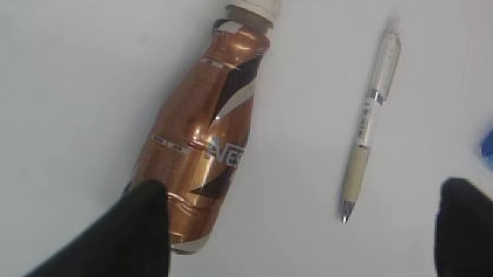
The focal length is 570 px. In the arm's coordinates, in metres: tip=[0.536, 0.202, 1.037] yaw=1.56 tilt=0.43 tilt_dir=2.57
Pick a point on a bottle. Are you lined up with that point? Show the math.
Bottle: pixel (194, 147)
Where the gripper would land: (208, 123)
Gap right in the picture ≈ -0.008 m
Gap up in the picture ≈ -0.013 m
Picture right, in the arm's axes = (cos(yaw), sin(yaw)) = (cos(1.56), sin(1.56)) = (0.011, 1.000)
Picture up, in the arm's axes = (-sin(yaw), cos(yaw)) = (-1.000, 0.011)
Move = gap right × picture right + gap up × picture up = -0.008 × (0.011, 1.000) + (-0.013) × (-1.000, 0.011) = (0.013, -0.008) m
Goal = tip + move = (0.536, 0.202) + (0.013, -0.008) = (0.549, 0.194) m
Length of the move = √(0.013² + (-0.008)²) = 0.015 m
Lined up (within 0.02 m)? 0.015 < 0.02, so yes
